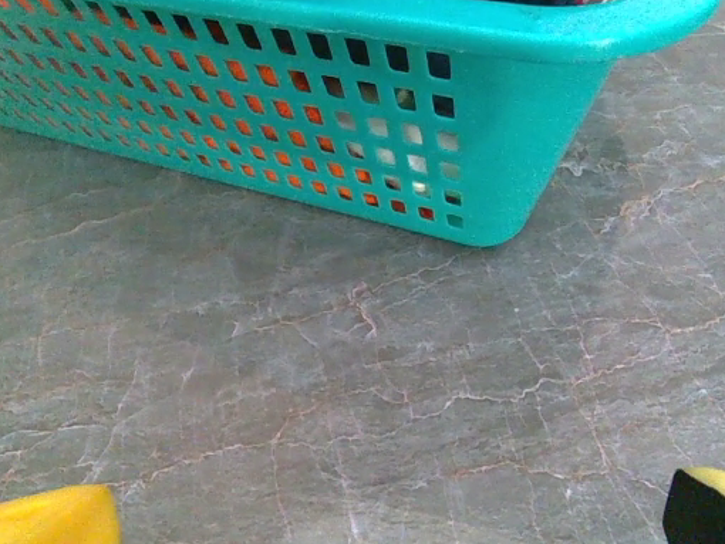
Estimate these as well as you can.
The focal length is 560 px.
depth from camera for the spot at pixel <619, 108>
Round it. 25 cm
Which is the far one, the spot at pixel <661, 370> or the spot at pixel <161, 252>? the spot at pixel <161, 252>
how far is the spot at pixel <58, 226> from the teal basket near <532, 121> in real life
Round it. 20 cm
